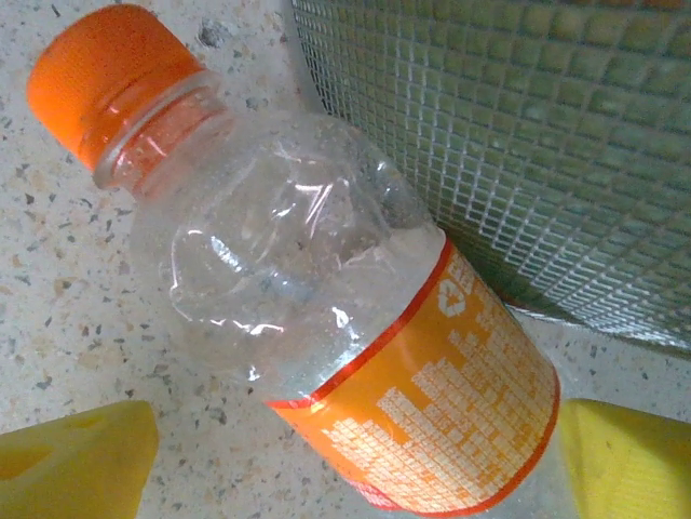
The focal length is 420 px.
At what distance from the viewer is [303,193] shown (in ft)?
0.26

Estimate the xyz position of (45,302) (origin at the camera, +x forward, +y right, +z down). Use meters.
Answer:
(0.107, -0.077, 0.010)

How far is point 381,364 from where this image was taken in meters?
0.07

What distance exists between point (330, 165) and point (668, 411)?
0.577 ft

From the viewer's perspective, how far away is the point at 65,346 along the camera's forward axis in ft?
0.35

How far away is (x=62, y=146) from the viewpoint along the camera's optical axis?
10.7cm

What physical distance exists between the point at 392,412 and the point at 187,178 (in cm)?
5.6

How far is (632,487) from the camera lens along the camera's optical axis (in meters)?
0.07

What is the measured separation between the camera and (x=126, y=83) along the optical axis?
6.9 cm

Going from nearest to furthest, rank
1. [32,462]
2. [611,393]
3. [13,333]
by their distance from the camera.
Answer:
1. [32,462]
2. [13,333]
3. [611,393]

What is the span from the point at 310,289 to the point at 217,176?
0.03 meters

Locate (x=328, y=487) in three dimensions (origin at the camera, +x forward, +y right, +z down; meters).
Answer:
(0.129, -0.006, 0.068)

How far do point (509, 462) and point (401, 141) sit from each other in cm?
7.1

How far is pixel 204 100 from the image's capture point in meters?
0.08

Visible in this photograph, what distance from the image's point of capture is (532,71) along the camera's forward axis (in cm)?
6.6

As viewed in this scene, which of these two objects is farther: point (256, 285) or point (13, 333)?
point (13, 333)

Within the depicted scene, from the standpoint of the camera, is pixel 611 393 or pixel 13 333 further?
pixel 611 393
